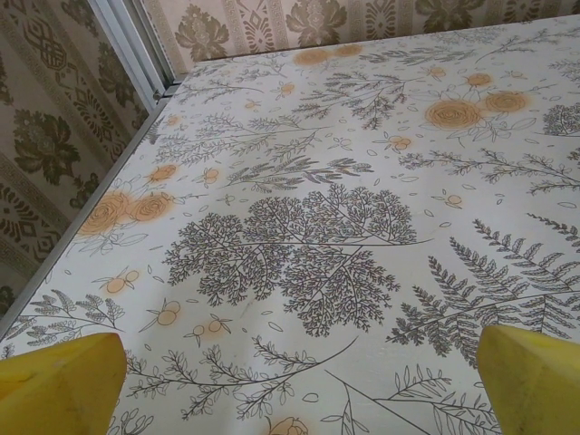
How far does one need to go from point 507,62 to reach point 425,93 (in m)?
0.082

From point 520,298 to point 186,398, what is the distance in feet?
0.544

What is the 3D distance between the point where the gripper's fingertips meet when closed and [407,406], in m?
0.082

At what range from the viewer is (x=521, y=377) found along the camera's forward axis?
7.7cm

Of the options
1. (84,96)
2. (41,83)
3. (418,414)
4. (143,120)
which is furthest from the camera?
(143,120)

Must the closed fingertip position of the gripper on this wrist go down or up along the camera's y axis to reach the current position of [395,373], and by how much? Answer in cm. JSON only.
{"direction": "down", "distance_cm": 3.5}

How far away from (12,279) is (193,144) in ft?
0.620

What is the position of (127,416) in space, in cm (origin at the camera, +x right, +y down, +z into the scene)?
(-7.8, 9.3, 16.4)

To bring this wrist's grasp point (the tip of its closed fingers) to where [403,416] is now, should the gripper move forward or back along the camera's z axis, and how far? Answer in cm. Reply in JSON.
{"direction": "forward", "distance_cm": 5.0}

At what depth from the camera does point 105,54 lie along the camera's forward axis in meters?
0.399

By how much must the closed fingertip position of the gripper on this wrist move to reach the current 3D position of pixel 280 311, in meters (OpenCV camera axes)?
(-0.008, 0.015, 0.093)

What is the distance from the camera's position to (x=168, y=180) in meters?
0.283

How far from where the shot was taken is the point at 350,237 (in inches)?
8.30

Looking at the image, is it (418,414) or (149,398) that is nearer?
(418,414)

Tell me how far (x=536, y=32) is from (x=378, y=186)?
0.254 m

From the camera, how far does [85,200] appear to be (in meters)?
0.367

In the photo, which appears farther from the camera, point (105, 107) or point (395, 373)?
point (105, 107)

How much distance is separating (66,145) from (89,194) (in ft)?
0.175

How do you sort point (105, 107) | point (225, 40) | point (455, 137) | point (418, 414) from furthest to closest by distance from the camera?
1. point (225, 40)
2. point (105, 107)
3. point (455, 137)
4. point (418, 414)

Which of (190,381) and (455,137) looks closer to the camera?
(190,381)

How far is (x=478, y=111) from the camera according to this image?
0.269 m

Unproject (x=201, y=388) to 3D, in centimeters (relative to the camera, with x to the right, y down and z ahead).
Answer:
(-4.4, 8.1, 16.7)

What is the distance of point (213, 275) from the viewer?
211 millimetres

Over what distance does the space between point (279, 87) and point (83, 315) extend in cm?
26.3

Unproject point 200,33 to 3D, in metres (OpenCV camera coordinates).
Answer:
(-0.113, -0.226, 0.428)

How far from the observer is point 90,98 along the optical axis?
1.241ft

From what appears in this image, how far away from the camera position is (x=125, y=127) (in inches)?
16.90
